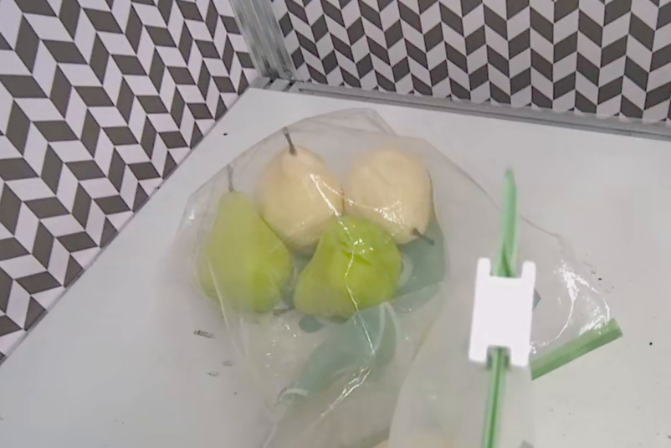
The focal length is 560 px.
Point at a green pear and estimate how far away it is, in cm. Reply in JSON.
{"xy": [352, 273], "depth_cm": 39.6}
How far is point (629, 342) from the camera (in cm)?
39.7
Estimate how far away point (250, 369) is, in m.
0.427
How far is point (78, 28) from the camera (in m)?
0.498
